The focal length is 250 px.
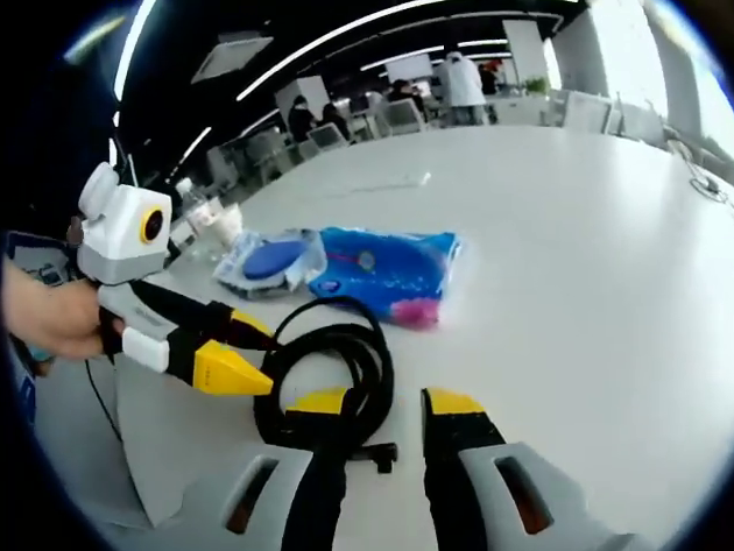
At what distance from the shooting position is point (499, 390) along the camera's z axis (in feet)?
0.371

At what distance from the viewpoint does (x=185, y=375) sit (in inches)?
3.76

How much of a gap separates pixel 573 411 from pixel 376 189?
41.4 cm

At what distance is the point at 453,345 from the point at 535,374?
0.057 metres

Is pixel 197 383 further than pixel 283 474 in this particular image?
Yes

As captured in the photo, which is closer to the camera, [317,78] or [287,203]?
[287,203]

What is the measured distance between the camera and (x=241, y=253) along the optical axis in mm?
364

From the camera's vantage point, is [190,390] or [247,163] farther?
[247,163]

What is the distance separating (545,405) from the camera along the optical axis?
0.094 metres

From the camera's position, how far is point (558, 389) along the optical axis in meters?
0.096

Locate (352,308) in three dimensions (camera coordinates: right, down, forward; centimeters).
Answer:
(-1.2, 2.7, 20.4)

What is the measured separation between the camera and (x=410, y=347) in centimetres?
15.8

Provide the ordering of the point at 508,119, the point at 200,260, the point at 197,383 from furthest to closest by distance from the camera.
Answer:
the point at 508,119
the point at 200,260
the point at 197,383

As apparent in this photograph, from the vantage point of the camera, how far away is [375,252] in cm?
21.5

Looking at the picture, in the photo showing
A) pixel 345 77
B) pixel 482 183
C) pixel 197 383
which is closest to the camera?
pixel 197 383

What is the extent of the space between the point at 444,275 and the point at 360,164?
0.546 metres

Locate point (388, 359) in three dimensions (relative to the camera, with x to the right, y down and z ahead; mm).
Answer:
(13, 51, 142)

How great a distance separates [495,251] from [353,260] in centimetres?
13.1

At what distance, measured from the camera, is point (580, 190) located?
23.1 centimetres

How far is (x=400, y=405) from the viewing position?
128 millimetres

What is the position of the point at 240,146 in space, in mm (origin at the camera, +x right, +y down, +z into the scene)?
(-2513, -2531, 3898)

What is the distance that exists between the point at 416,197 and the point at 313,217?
6.88 inches

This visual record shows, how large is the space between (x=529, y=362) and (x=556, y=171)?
0.354m
